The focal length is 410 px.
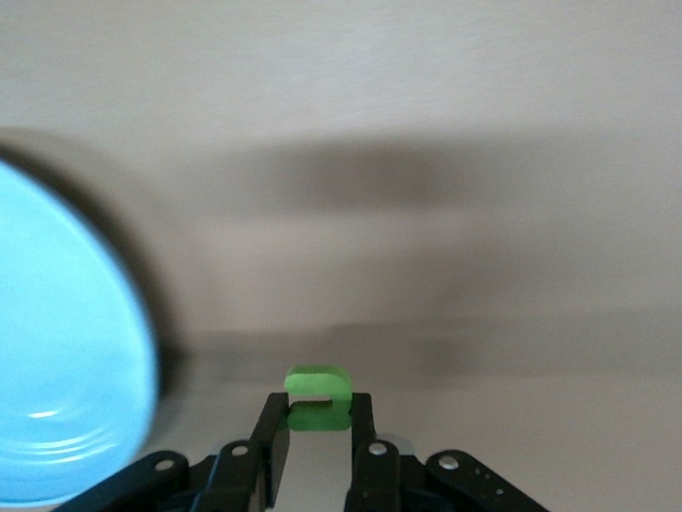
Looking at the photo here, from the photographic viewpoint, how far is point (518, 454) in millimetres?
216

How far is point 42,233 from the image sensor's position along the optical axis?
0.189 m

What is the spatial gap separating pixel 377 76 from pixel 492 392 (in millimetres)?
157

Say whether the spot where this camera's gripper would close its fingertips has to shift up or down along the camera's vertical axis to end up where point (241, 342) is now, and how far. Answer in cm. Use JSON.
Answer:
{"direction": "up", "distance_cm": 2.1}

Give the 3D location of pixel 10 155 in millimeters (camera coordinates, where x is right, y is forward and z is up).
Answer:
(-151, 185, 48)

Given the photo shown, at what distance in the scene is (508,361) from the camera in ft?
0.651

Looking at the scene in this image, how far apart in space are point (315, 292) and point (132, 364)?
96mm

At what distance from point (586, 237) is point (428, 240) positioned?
0.067 metres

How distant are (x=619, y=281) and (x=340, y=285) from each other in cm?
12.4

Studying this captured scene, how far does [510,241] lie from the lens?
0.180m

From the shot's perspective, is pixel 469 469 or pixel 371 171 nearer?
pixel 469 469

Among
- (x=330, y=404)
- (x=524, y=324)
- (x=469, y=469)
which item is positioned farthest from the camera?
(x=524, y=324)

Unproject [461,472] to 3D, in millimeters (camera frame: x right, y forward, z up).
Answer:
(30, 105, -54)

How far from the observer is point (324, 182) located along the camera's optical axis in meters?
0.178

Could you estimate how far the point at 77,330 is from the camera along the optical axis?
20.6 centimetres

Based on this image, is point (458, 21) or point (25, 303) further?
point (25, 303)

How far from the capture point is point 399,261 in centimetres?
18.7

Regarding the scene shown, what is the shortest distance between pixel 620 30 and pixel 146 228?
210mm

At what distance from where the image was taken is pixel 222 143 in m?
0.176

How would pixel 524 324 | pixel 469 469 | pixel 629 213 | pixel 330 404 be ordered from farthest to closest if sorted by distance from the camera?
pixel 524 324, pixel 629 213, pixel 330 404, pixel 469 469

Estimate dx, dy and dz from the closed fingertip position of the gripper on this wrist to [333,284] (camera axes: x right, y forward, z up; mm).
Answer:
(5, 29, 51)

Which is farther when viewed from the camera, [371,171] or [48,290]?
[48,290]

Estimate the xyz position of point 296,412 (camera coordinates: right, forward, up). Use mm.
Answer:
(-17, 144, -53)

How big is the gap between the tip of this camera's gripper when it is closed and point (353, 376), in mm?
47

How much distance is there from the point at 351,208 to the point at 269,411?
3.50 inches

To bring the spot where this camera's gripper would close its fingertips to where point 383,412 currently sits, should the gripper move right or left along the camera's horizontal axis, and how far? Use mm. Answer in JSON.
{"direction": "right", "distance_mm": 30}

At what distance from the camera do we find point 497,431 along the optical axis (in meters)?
0.212
